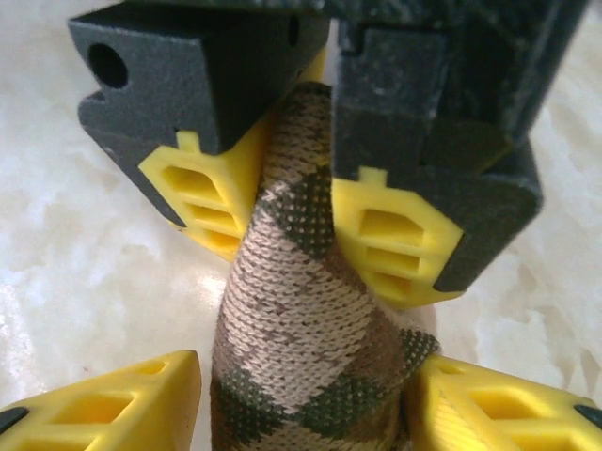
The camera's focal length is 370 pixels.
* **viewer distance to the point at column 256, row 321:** 0.07 m
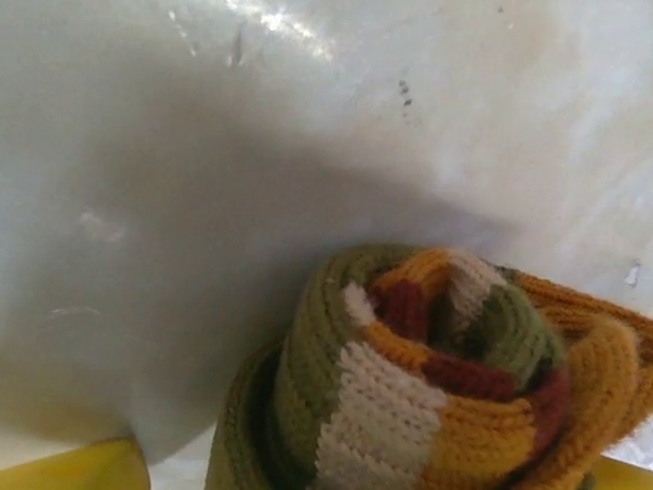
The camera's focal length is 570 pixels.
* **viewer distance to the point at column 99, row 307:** 0.07 m
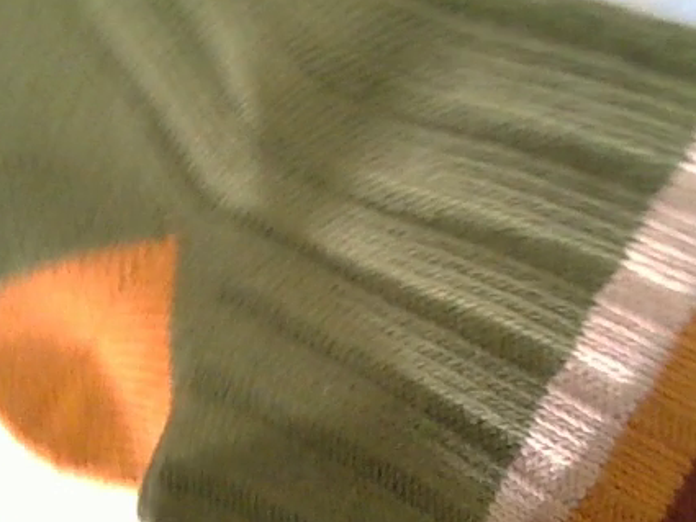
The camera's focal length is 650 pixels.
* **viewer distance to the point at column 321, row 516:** 0.10 m
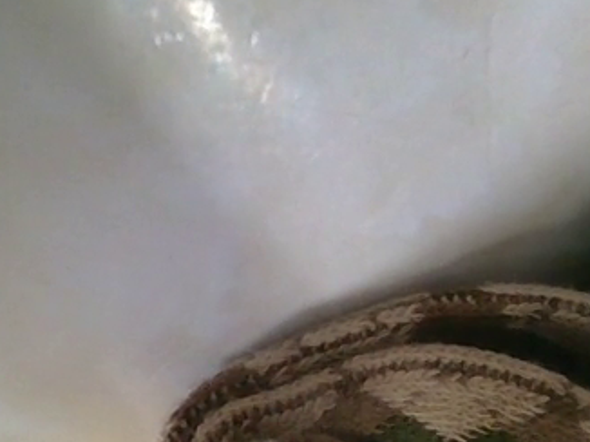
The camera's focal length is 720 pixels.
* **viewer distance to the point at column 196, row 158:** 0.06 m
